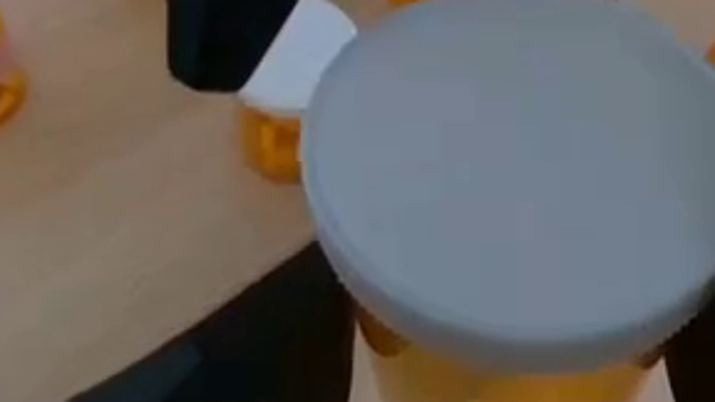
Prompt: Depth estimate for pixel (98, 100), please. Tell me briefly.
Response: About 322 mm from the camera.

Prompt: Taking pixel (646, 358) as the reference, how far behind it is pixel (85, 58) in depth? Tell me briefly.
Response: Close to 248 mm.

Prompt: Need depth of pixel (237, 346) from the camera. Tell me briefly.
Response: The depth is 75 mm.

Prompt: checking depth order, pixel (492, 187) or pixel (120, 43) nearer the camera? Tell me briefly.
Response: Pixel (492, 187) is closer to the camera.

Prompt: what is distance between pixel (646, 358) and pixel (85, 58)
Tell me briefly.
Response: 293 mm

